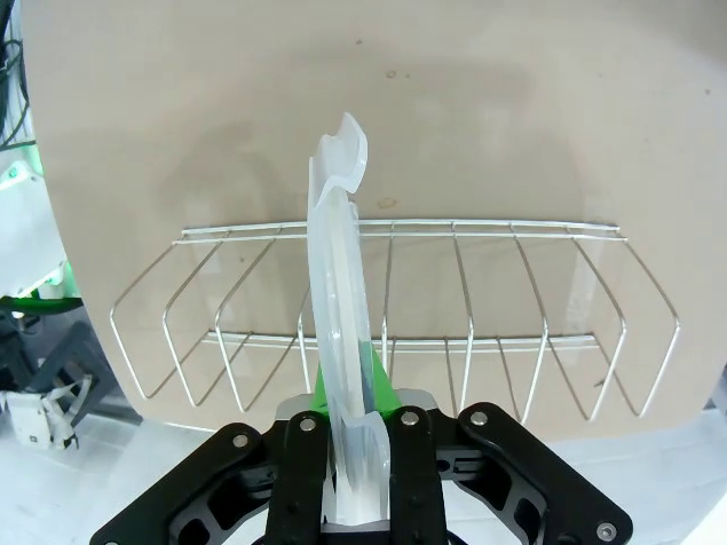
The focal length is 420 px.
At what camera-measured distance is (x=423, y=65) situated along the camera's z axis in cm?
21.7

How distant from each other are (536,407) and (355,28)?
308 millimetres

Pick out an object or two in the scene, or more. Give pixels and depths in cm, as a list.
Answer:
- tan table (342, 101): 23.2 cm

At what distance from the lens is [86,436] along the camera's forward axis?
5.546 feet

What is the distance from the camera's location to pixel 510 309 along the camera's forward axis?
0.275m

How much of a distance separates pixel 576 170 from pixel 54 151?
1.283 ft

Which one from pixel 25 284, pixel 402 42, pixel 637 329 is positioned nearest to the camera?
pixel 402 42

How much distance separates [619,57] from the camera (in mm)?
192

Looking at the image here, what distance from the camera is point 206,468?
0.288 feet

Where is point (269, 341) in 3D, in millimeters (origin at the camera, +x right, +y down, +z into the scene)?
(-73, 54, 316)

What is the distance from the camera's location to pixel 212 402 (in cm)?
36.3

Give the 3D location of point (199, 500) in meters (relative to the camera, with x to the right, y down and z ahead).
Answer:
(-0.038, 0.052, 0.081)

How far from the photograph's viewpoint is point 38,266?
42.4 cm

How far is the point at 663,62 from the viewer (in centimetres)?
18.5

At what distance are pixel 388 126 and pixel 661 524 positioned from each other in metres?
1.582

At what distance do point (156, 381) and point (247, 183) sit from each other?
0.758 ft

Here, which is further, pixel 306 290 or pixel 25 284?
pixel 25 284
